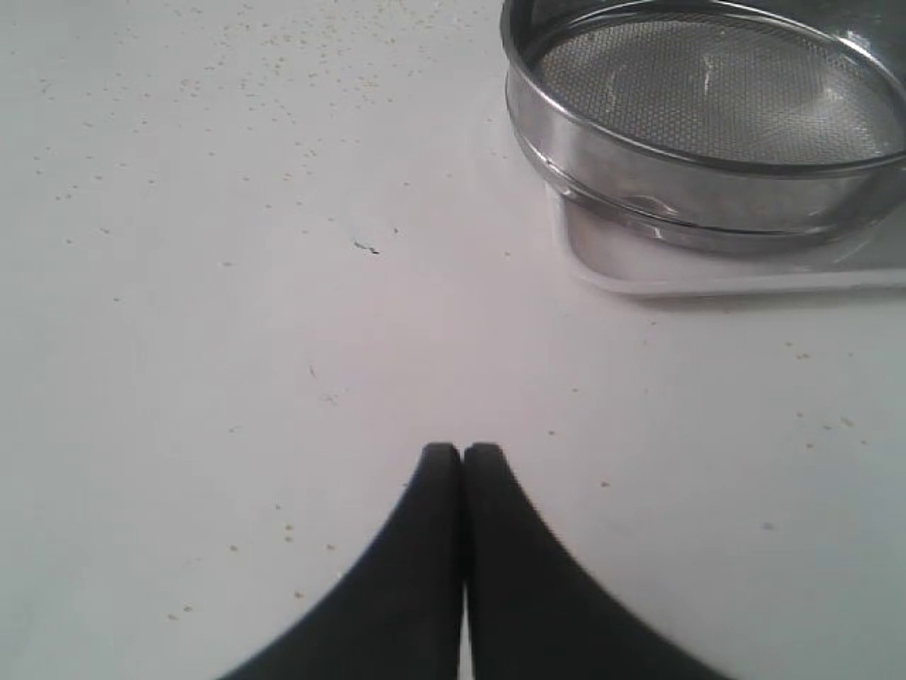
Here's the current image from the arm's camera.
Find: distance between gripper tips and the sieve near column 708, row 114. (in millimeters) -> 289 mm.
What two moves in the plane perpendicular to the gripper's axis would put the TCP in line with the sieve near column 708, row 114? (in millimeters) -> Right: 125 mm, up: 40 mm.
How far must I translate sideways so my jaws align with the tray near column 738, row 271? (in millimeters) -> Right: 121 mm.
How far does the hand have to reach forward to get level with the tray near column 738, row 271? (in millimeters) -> 185 mm.
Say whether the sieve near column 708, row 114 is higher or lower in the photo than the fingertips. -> Higher.
